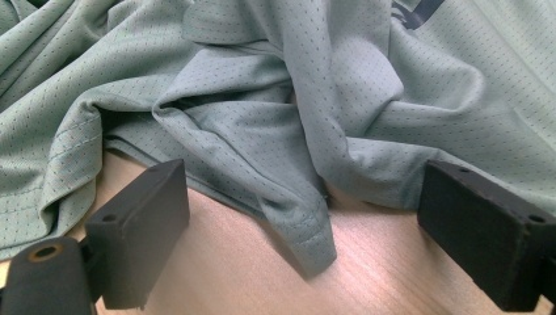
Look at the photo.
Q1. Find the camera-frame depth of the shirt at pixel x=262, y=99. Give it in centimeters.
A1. 9.4 cm

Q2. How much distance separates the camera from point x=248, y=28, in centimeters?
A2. 9.3 cm

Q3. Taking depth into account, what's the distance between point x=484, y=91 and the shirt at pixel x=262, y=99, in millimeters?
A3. 69 mm

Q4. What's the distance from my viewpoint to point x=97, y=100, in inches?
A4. 4.0 in

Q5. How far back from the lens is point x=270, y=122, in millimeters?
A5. 91 mm

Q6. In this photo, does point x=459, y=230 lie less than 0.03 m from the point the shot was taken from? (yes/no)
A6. no

